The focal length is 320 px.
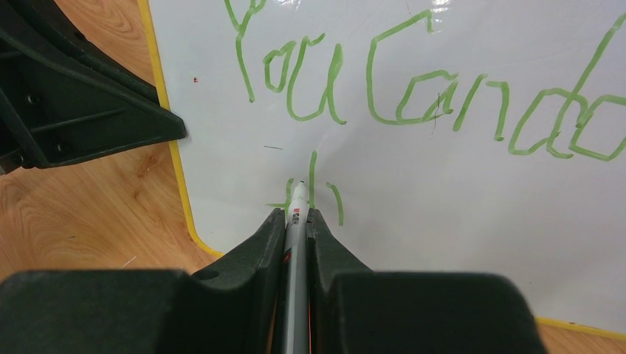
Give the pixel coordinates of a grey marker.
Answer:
(295,222)

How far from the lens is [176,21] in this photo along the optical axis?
0.534 feet

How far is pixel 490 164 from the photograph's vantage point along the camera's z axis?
0.544 feet

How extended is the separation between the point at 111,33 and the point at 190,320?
1.482 ft

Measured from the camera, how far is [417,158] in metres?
0.173

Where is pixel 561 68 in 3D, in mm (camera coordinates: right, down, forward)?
(109, -47, 137)

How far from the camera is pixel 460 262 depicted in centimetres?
20.4

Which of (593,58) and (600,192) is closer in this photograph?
(593,58)

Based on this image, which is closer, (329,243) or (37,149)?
(329,243)

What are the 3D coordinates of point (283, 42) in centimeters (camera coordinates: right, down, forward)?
(-1.3, -6.6, 15.7)

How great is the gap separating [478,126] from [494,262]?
9.5 cm

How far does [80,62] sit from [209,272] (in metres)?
0.180

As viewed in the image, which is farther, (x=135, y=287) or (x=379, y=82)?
(x=379, y=82)

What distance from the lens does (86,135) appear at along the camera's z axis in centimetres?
19.0

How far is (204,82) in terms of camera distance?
17.8 centimetres

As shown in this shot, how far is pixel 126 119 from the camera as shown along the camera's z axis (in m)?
0.188

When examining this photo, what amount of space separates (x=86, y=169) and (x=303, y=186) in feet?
0.846

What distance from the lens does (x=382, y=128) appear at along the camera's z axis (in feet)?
0.555
